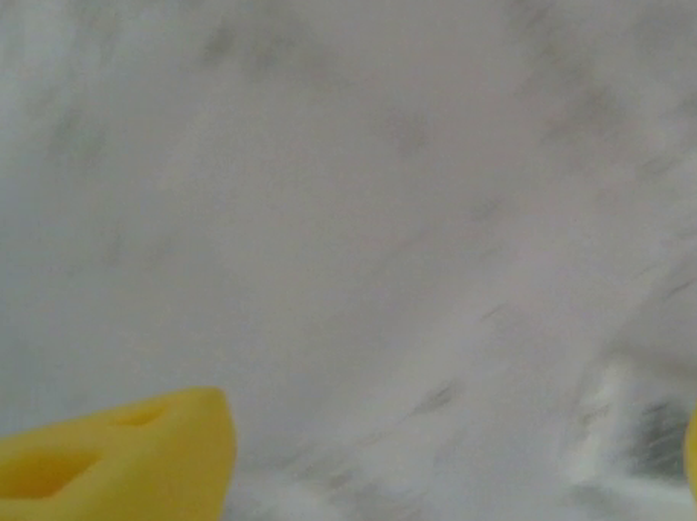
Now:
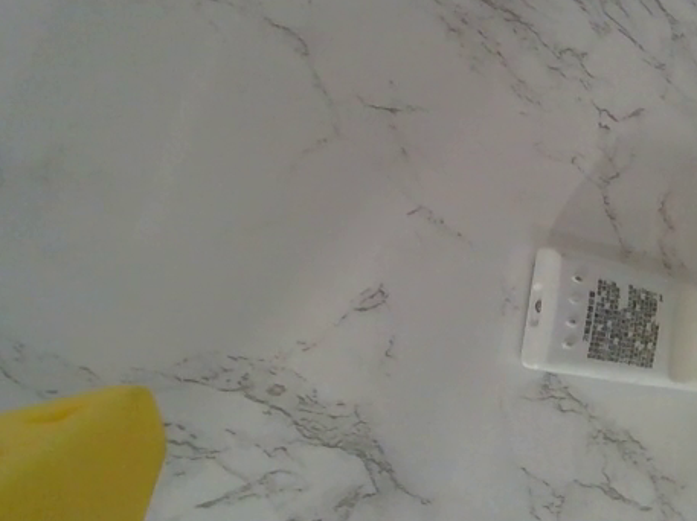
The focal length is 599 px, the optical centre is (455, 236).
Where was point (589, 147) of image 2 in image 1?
[659, 259]
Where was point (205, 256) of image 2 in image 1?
[291, 346]
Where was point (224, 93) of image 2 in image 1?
[331, 187]
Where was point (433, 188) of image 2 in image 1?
[510, 292]
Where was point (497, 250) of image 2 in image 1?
[560, 356]
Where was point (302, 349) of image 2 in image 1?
[368, 442]
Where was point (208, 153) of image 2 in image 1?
[308, 245]
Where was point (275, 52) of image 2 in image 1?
[383, 149]
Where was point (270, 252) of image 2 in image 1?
[352, 346]
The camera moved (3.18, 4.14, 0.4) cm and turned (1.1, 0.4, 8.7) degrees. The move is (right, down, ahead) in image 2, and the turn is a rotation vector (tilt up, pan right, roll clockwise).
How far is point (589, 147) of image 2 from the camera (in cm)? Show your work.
Match in image 1: (659, 259)
Lens distortion: small
With the camera's turn undone = (659, 259) rotated by (-1.1, -0.4, -8.7) degrees = (656, 240)
Shift in y = 240 - 147 = 93 px
Pixels from centre = 240 - 236 = 4 px
Depth = (focal length * move down - pixels from centre * move ahead) / shift = (599 * 4.14 - 4 * 0.4) / 93 = (2479.86 - 1.6) / 93 = 2478.26 / 93 = 26.6 cm
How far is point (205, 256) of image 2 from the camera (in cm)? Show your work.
Match in image 1: (291, 346)
Lens distortion: small
With the camera's turn undone = (291, 346) rotated by (-1.1, -0.4, -8.7) degrees = (305, 382)
Shift in y = 382 - 256 = 126 px
Pixels from centre = 382 - 236 = 146 px
Depth = (focal length * move down - pixels from centre * move ahead) / shift = (599 * 4.14 - 146 * 0.4) / 126 = (2479.86 - 58.4) / 126 = 2421.46 / 126 = 19.2 cm
